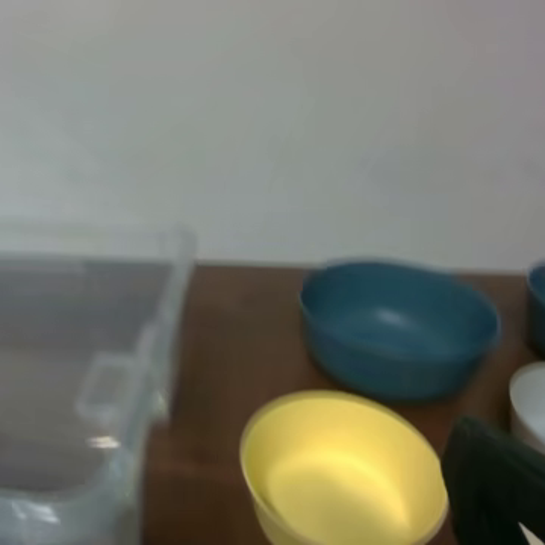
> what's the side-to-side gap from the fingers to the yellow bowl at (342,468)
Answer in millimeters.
97mm to the right
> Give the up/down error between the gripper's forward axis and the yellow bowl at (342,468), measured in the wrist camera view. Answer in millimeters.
195mm down
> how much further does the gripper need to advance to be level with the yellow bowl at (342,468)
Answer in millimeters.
Roughly 181mm
